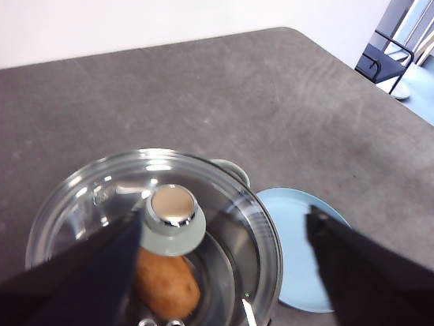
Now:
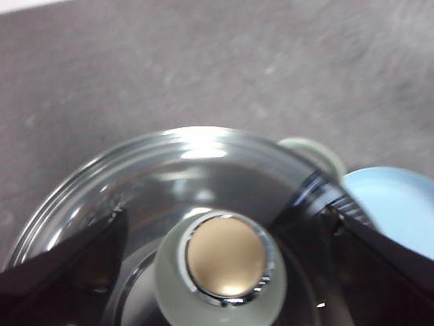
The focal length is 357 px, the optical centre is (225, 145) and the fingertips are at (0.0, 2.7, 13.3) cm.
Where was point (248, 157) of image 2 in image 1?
[190, 169]
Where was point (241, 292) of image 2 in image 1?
[181, 220]
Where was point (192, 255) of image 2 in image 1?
[155, 205]
